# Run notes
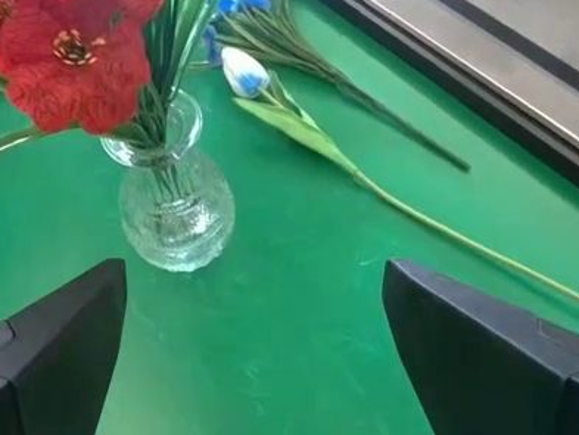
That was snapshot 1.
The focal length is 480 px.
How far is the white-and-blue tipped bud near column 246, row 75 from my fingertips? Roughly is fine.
Approximately 307 mm.

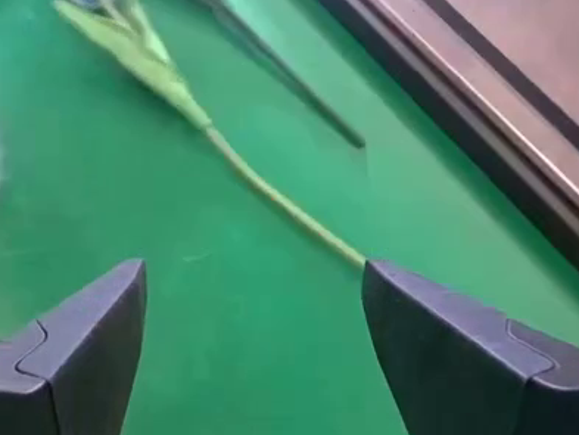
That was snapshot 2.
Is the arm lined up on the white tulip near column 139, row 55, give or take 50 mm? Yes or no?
No.

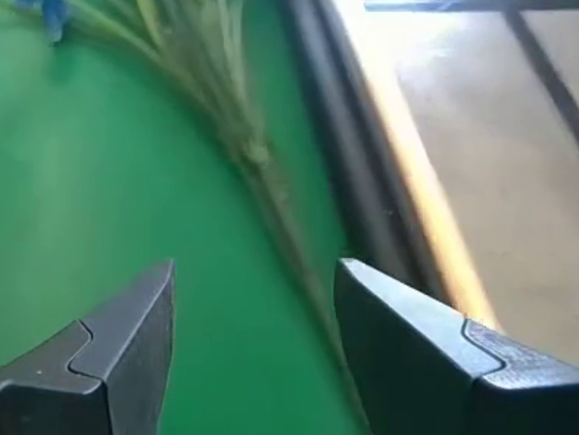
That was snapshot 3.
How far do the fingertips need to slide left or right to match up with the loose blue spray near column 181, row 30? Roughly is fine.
Around 27 mm to the left.

